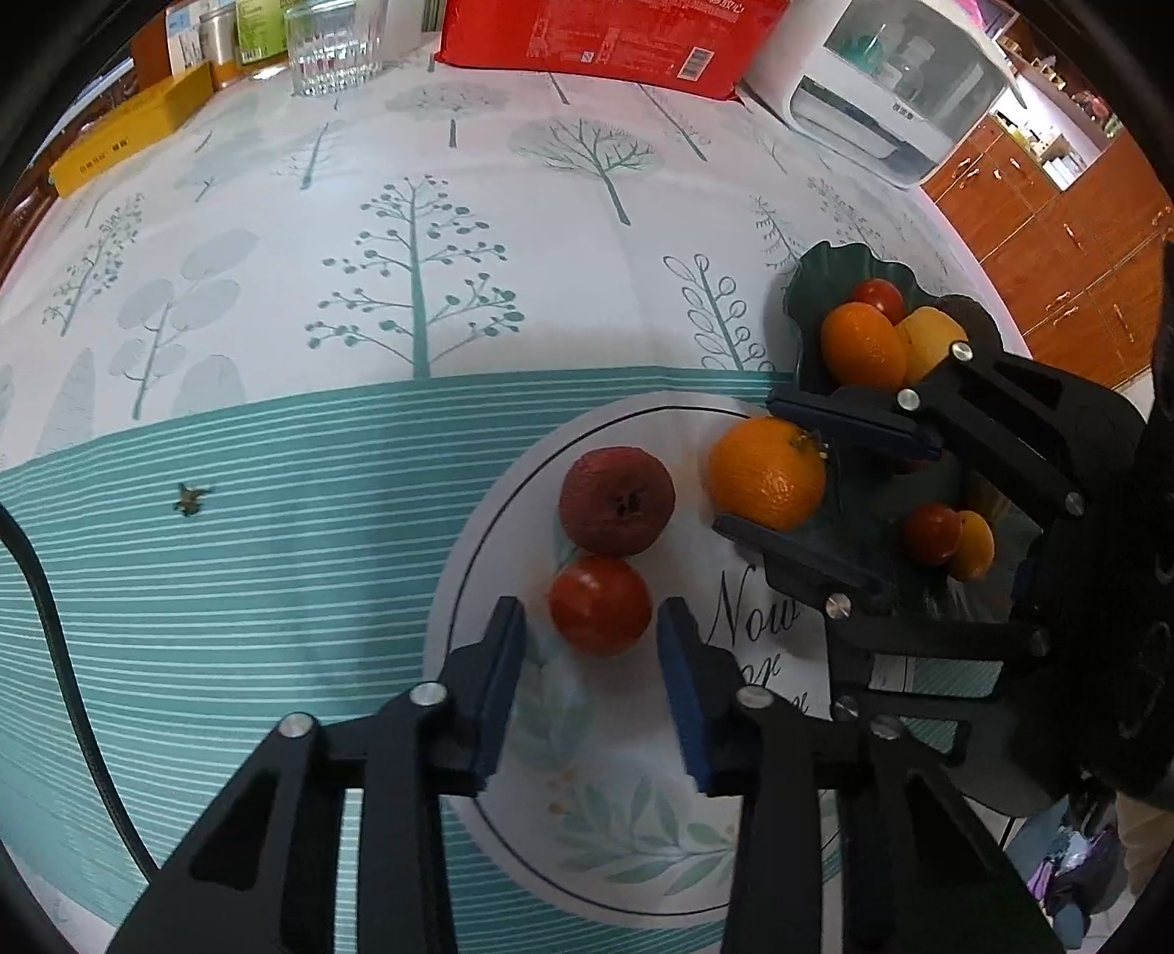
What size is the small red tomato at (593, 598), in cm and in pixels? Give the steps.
True span: about 2.8 cm
Endpoints: (564, 569), (636, 641)
Span in the image = sqrt((636 - 564)^2 + (641 - 569)^2) = 102 px
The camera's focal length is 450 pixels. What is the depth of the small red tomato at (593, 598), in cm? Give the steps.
Distance = focal length * true span / span in the image = 450 * 2.8 / 102 = 12.4 cm
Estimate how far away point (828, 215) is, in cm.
26.1
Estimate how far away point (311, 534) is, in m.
0.120
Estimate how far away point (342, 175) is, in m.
0.166
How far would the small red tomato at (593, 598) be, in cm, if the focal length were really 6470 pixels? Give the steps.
Distance = focal length * true span / span in the image = 6470 * 2.8 / 102 = 177.6 cm
